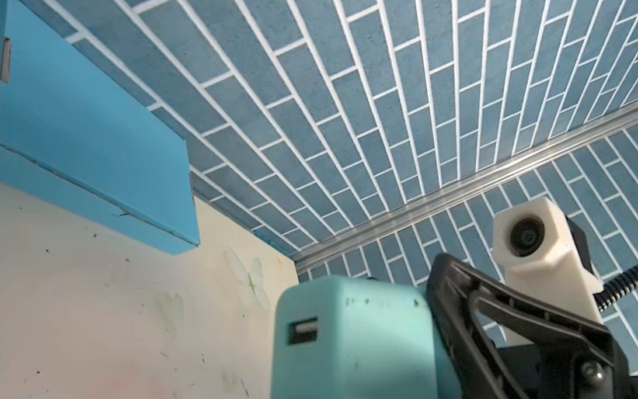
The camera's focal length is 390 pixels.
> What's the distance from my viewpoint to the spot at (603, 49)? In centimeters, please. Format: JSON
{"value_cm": 53.2}
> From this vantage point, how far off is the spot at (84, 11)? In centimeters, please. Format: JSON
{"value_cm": 34.2}
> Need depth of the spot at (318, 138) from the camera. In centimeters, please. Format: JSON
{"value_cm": 55.1}
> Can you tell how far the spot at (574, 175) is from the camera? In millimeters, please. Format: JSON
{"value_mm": 711}
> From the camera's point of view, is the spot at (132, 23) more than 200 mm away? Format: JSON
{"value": true}
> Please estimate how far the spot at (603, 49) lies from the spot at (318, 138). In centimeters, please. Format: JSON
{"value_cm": 45.9}
